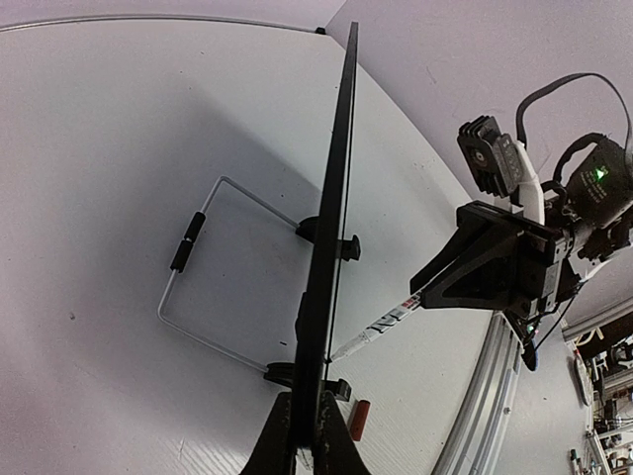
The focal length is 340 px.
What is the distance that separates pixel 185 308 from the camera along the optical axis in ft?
0.795

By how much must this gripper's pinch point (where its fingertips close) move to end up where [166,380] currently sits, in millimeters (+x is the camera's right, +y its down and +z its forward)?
(-99, 53, 113)

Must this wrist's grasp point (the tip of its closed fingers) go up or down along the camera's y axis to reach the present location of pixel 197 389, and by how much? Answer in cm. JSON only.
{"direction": "down", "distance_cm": 6.2}

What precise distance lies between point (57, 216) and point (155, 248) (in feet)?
0.284

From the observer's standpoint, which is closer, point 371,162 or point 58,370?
point 58,370

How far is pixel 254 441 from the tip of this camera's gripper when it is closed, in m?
0.167

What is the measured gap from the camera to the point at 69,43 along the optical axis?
0.976 feet

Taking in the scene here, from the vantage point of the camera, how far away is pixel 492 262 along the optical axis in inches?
8.79

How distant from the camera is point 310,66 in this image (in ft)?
1.942

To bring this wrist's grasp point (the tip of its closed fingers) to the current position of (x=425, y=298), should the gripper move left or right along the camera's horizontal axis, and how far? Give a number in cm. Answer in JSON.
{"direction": "right", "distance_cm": 7.9}

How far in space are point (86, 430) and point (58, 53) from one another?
0.389 m

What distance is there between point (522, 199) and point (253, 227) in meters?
0.238

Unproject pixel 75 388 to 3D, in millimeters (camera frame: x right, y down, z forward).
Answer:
(-150, 102, 166)

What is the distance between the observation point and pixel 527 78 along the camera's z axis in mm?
580

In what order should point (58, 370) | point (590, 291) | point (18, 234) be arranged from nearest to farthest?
point (58, 370) → point (18, 234) → point (590, 291)

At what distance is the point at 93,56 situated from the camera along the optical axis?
310 millimetres

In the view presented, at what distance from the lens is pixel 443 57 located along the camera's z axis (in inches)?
26.73

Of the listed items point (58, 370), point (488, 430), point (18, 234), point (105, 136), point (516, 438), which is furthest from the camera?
point (516, 438)

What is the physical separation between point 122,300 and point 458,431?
1.271 ft

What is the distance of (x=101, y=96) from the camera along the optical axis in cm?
29.1

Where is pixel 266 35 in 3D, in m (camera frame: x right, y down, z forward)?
(-0.080, -0.379, 0.573)

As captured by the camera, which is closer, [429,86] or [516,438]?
[516,438]

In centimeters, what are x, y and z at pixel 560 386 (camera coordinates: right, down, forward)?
(57.4, 35.3, 56.0)

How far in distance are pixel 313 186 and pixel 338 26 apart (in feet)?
2.127

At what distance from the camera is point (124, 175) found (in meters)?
0.265

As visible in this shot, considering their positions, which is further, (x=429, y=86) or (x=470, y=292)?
(x=429, y=86)

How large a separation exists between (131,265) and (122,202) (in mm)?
58
